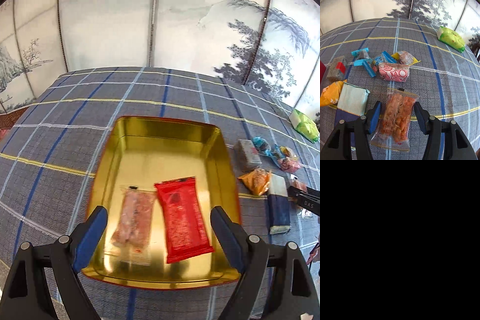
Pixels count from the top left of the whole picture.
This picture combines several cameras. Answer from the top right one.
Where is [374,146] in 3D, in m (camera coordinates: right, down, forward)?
(-0.041, 0.111, 0.084)

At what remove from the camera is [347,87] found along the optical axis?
4.45 inches

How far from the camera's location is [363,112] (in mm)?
102

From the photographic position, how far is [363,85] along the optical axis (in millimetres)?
135

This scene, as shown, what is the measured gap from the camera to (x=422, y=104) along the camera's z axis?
0.131 meters

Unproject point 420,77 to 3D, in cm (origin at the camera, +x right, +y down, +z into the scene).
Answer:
(4.3, -0.5, 15.7)

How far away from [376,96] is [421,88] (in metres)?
0.087

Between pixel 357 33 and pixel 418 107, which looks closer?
pixel 418 107

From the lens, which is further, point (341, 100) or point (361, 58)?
point (361, 58)

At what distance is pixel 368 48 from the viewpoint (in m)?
0.186

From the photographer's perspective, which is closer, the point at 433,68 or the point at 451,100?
the point at 451,100

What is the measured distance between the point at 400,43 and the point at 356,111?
0.204 metres

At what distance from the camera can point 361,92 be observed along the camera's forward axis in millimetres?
114

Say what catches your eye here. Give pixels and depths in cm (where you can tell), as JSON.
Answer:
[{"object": "pale packet", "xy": [352, 99], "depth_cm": 10.5}, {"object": "grey block", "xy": [337, 70], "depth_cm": 11.7}, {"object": "pink-white packet", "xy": [394, 72], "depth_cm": 12.0}, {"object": "yellow wrapper", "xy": [406, 57], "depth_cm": 15.1}, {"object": "orange packet", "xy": [330, 93]}, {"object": "green pack", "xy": [451, 38], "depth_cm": 22.1}]

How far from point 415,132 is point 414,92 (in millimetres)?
75

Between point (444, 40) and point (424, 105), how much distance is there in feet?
0.908

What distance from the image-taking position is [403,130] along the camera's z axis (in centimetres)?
8.4

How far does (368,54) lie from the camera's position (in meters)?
0.176
